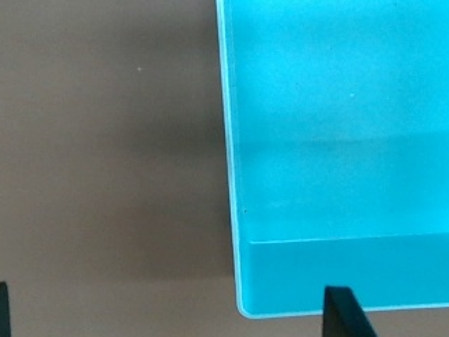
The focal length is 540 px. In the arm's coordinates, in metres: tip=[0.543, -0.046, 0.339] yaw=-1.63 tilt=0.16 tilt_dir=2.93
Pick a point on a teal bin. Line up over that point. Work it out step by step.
Teal bin: at (388, 40)
Spot straight below the gripper: (199, 71)
Gap right in the image ≈ 0.171 m
Gap up in the image ≈ 0.027 m
Image right, in the arm's axes = (cos(yaw), sin(yaw)) = (cos(-1.63), sin(-1.63)) = (-0.059, -0.998)
Image up, in the arm's axes = (-sin(yaw), cos(yaw)) = (0.998, -0.059)
Move = gap right × image right + gap up × image up = 0.171 × (-0.059, -0.998) + 0.027 × (0.998, -0.059) = (0.017, -0.172) m
New position = tip + move = (0.543, -0.046) + (0.017, -0.172) = (0.560, -0.218) m
Distance to move = √(0.017² + (-0.172)²) = 0.173 m
Lined up to begin with (within 0.02 m)? 0.173 ≥ 0.02, so no
